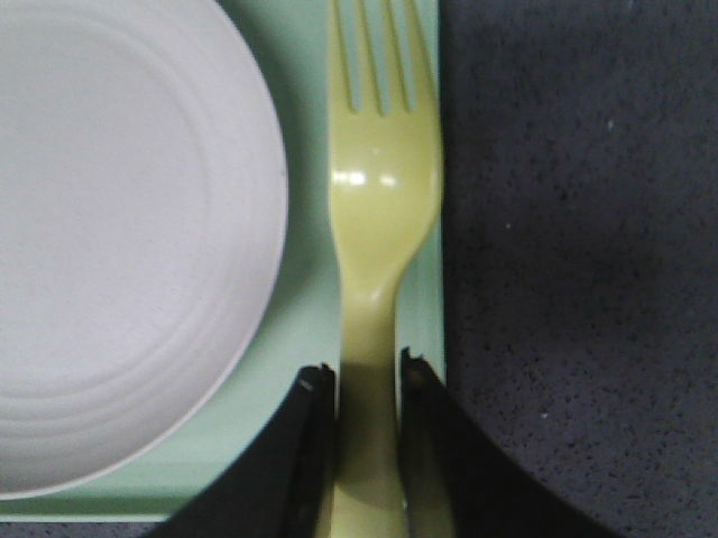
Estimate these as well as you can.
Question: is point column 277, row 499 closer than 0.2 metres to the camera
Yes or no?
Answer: Yes

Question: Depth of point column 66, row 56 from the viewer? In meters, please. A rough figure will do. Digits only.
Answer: 0.23

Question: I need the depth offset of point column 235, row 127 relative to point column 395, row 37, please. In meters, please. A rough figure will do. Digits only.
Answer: 0.10

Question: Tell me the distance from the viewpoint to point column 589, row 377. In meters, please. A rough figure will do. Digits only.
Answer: 0.22

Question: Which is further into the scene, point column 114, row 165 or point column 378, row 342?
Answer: point column 114, row 165

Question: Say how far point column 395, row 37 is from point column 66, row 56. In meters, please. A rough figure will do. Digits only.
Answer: 0.17

